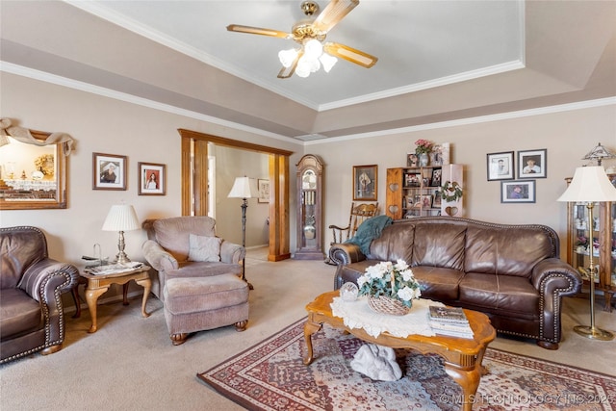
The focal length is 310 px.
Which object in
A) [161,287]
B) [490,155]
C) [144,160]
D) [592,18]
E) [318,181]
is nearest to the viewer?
[592,18]

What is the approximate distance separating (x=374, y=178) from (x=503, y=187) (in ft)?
6.79

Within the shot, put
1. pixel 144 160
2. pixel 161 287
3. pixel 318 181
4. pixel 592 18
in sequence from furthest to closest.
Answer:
pixel 318 181
pixel 144 160
pixel 161 287
pixel 592 18

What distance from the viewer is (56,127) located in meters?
3.23

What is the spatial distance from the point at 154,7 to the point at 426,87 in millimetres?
3469

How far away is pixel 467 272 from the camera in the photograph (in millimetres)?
3314

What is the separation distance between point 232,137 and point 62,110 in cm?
231

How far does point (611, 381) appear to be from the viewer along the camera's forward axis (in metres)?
2.04

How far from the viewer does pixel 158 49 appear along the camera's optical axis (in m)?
3.21

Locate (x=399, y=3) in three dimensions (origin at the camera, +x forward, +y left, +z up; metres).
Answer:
(2.60, -0.78, 1.72)

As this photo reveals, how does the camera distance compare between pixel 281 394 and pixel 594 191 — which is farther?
pixel 594 191

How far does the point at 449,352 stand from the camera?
167 centimetres

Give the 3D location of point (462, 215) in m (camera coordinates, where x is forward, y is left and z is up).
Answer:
(4.84, -2.44, -0.15)

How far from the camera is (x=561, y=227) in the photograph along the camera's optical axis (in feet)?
13.9

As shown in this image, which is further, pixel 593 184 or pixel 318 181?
pixel 318 181

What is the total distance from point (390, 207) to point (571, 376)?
3445 mm

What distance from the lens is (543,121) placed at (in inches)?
171

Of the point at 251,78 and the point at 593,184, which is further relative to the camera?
the point at 251,78

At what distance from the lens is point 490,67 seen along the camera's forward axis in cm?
380

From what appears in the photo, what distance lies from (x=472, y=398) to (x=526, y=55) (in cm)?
349

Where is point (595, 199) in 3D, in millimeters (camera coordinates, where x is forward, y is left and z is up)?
(2645, -2484, 50)

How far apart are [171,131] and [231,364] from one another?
3.26 metres

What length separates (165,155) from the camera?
4191 millimetres
